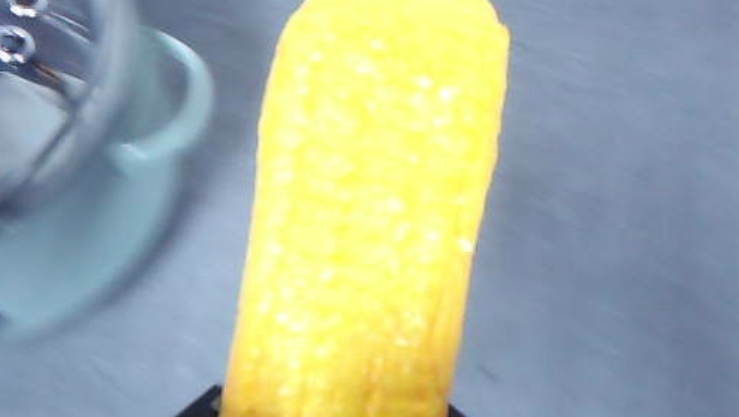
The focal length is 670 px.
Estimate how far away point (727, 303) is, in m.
0.439
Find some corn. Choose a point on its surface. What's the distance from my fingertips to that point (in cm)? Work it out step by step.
Where the fingertips would meet: at (326, 402), depth ≈ 13.4 cm
Corn: at (360, 276), depth ≈ 9.5 cm
Ahead = object depth - fingertip depth = 9.5 - 13.4 = -3.9 cm
Right of the fingertips ≈ 0.5 cm
Down from the fingertips ≈ -2.5 cm
Distance = √(ahead² + right² + down²) = √((-3.9)² + 0.5² + (-2.5)²) = 4.7 cm
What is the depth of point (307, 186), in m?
0.096
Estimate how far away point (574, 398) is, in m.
0.414
